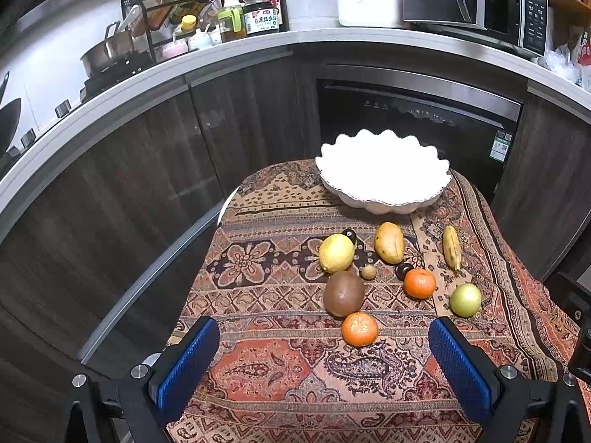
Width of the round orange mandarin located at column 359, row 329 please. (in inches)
1.9
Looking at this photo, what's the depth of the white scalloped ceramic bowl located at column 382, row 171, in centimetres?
57.5
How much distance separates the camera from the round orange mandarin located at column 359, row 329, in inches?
11.9
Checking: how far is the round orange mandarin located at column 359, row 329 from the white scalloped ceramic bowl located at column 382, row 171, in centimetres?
40.3
